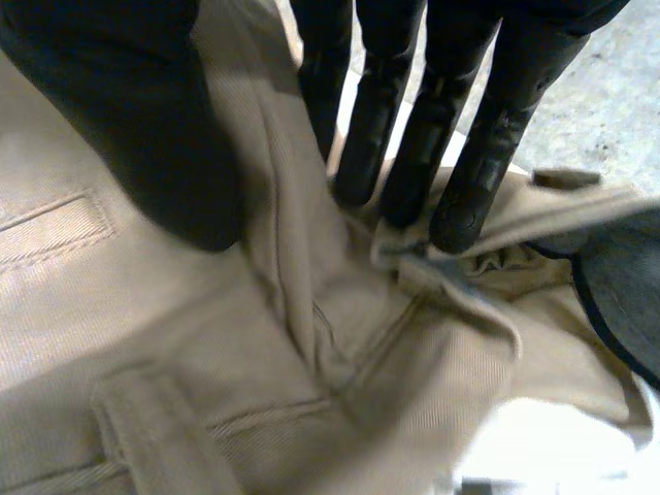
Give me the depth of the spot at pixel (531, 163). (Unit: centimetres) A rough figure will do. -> 59 cm
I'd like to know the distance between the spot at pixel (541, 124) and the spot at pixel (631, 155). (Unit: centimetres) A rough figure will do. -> 12 cm
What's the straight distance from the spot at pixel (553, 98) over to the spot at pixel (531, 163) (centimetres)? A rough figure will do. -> 9 cm
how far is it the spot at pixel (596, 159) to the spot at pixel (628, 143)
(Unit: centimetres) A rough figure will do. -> 4 cm
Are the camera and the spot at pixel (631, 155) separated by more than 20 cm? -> yes
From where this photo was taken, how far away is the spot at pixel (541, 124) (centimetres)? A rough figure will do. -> 57 cm
